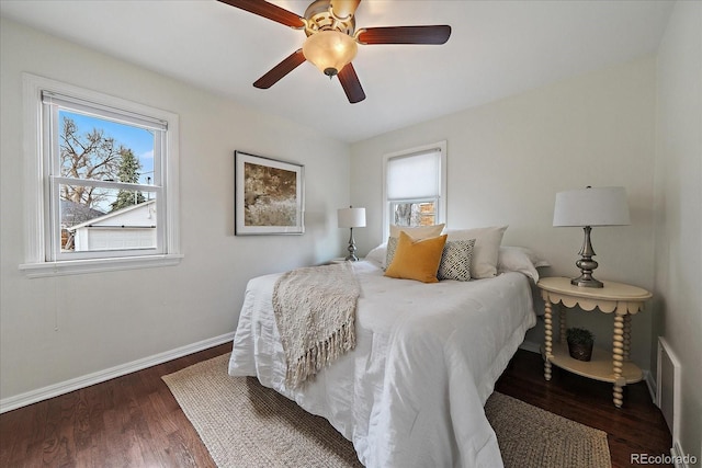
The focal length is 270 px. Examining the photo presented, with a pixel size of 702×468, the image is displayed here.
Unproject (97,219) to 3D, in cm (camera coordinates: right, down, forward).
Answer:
(-194, -11, 205)

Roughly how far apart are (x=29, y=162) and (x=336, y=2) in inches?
84.9

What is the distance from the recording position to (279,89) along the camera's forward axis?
250cm

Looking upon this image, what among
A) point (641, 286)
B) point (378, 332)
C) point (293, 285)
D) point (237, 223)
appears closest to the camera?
point (378, 332)

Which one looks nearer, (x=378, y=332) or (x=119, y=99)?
(x=378, y=332)

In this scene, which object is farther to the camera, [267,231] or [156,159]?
[267,231]

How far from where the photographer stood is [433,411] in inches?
39.9

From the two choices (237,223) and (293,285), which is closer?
(293,285)

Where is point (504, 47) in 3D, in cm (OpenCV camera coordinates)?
(107, -131, 188)

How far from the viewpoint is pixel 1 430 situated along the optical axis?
4.91 feet

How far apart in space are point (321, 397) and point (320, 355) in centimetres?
24

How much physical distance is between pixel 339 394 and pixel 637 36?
2.89m

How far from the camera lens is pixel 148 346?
2.23 m

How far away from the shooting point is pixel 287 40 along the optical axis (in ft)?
6.08

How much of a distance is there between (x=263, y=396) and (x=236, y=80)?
254cm

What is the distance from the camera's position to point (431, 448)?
100cm

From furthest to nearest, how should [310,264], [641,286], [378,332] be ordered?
1. [310,264]
2. [641,286]
3. [378,332]

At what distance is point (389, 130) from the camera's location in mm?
3498

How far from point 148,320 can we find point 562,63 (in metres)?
3.89

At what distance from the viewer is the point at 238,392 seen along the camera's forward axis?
1.84 m

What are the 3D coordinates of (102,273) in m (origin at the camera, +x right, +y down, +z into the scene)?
(-1.87, 0.30, 2.03)

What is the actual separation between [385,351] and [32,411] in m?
2.26

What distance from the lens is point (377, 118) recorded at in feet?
10.2
